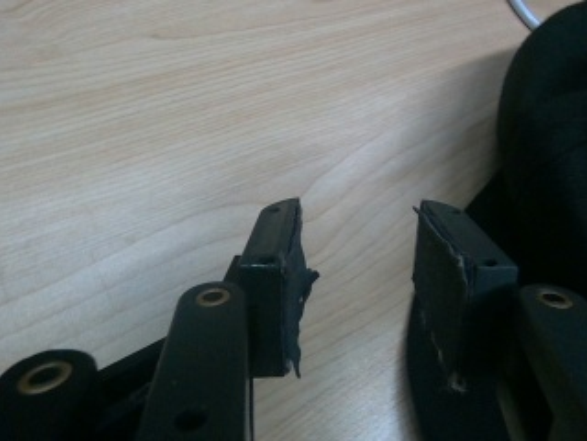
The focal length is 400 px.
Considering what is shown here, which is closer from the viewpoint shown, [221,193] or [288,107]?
[221,193]

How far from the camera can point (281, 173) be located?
0.180 m

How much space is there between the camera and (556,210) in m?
0.130

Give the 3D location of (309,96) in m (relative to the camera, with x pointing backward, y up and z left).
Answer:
(-0.197, 0.061, -0.008)

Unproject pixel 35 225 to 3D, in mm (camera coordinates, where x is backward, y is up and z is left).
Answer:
(-160, -2, 99)

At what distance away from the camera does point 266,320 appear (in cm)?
8.1

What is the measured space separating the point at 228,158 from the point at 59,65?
8.9cm

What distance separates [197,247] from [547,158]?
134 millimetres

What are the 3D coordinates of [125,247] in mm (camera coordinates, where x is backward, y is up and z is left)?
(-161, -10, 65)

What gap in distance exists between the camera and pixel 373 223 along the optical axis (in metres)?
0.176

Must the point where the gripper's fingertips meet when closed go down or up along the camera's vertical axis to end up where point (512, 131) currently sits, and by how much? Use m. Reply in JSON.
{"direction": "up", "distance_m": 0.041}

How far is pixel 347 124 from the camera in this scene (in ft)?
0.636

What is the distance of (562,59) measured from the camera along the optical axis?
0.494 feet

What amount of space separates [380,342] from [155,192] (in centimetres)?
11.1

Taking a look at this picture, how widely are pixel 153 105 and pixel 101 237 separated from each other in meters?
0.065

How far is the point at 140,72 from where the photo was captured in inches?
7.54

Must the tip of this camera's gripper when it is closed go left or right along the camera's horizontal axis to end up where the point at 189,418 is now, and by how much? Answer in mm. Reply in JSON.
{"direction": "left", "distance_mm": 31}

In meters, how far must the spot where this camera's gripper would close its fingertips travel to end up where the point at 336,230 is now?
0.060

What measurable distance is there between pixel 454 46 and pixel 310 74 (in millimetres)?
90

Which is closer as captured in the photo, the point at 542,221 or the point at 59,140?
the point at 542,221

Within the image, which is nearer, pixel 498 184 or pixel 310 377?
pixel 310 377

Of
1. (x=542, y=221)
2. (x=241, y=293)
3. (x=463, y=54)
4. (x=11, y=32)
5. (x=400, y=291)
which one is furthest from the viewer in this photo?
(x=463, y=54)

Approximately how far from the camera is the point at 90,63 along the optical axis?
0.190m

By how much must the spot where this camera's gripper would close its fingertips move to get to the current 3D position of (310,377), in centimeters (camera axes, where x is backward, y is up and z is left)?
(-3.7, -5.1, 1.1)

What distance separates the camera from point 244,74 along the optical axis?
0.198 metres

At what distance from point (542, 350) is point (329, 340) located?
0.340ft

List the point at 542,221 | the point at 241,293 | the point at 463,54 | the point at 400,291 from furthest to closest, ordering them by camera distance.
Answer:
1. the point at 463,54
2. the point at 400,291
3. the point at 542,221
4. the point at 241,293
